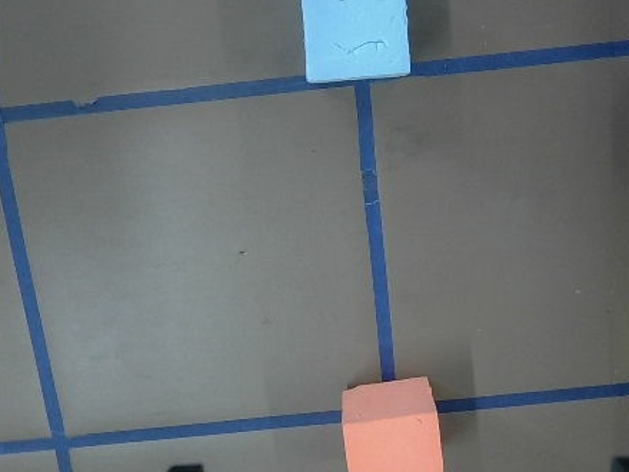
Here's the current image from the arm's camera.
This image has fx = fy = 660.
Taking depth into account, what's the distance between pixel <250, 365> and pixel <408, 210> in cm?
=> 15.8
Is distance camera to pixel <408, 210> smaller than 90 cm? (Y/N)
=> Y
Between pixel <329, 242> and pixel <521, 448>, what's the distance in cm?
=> 20.9
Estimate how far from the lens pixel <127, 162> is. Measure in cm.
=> 45.4
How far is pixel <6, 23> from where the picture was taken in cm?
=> 44.0
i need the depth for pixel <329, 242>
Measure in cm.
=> 45.7
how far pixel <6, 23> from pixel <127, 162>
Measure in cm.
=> 11.6
